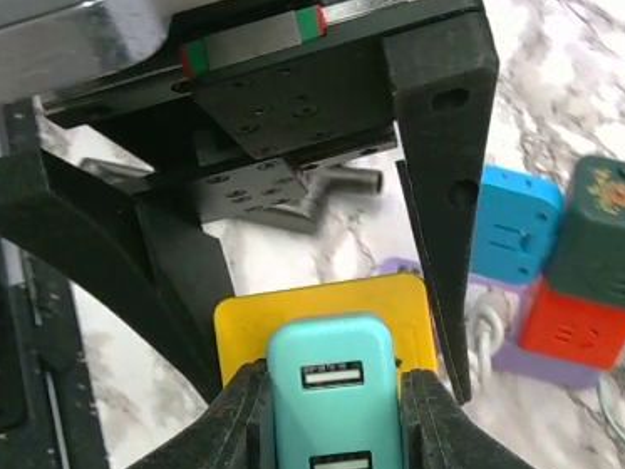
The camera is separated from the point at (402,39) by 13 centimetres.
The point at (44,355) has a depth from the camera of 47 centimetres.
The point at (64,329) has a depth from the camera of 48 centimetres.
